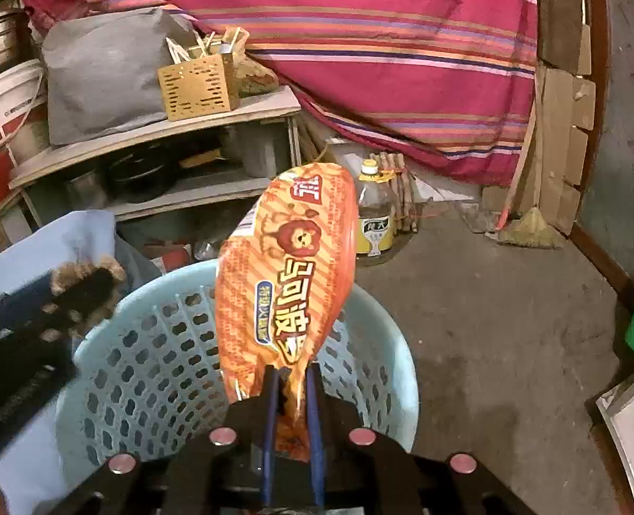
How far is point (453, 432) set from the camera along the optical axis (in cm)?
62.6

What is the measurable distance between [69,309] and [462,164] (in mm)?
1331

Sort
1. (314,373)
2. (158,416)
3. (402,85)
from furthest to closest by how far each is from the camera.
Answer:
(402,85), (158,416), (314,373)

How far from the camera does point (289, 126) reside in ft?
2.144

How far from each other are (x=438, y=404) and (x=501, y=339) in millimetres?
296

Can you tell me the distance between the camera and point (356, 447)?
0.235 feet

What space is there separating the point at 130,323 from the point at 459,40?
1.212m

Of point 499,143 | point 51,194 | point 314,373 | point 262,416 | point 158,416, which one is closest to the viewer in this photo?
point 262,416

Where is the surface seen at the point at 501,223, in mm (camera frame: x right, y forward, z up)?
(746, 1179, 150)

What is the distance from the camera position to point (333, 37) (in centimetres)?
83.6

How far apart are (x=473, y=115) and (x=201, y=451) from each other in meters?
1.304

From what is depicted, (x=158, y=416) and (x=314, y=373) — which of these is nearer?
(x=314, y=373)

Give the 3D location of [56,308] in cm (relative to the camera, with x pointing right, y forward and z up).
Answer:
(-11.2, 10.9, -2.0)

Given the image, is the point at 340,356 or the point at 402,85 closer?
the point at 340,356

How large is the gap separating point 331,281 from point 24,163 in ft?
3.743

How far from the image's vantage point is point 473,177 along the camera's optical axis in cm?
124.4

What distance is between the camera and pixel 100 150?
1.972ft

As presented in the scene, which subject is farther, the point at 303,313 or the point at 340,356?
the point at 340,356

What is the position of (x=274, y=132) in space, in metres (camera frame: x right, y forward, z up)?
(-0.093, 0.715, 0.288)

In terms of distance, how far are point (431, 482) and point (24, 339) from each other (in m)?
0.136

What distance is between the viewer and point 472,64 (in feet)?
3.041

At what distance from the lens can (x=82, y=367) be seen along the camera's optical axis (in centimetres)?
19.4

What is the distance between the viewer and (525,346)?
0.789 metres
